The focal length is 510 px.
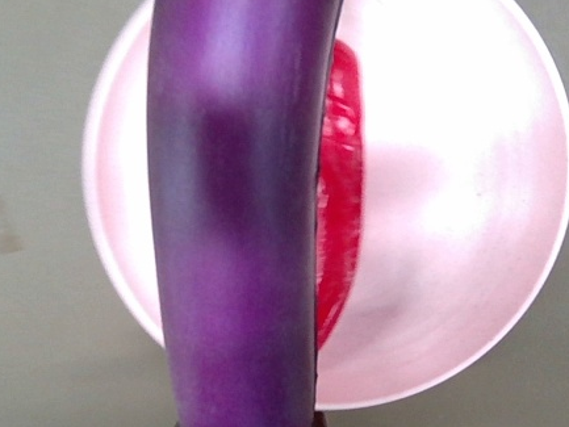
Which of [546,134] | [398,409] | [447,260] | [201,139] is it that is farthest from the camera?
[398,409]

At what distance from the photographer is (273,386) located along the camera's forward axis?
10.1 cm

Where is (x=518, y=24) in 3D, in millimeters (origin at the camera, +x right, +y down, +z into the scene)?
(89, -72, 198)

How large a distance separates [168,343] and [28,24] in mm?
192

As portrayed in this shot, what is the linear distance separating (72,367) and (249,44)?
234 mm

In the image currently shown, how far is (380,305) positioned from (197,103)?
0.575 feet

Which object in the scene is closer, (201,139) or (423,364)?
(201,139)

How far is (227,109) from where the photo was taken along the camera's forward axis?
0.08 m

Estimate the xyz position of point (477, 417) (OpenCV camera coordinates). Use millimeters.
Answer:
(97, 102, 247)

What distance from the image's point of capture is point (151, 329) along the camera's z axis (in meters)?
0.23

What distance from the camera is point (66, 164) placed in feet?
0.80

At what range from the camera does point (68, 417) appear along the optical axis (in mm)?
266

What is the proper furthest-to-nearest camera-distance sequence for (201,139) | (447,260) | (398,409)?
(398,409) > (447,260) > (201,139)

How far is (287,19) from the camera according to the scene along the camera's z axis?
81 mm

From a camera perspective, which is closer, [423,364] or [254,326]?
[254,326]

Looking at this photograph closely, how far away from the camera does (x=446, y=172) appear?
0.738ft

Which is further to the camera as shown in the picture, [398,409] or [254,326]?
[398,409]

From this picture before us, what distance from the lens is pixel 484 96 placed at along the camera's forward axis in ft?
0.71

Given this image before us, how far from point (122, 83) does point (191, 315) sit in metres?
0.15

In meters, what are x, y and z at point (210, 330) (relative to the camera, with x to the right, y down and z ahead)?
(-0.014, 0.022, 0.096)

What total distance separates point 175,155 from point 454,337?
180 millimetres

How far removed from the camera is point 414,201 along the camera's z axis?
9.00 inches

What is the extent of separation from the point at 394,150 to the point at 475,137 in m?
0.03
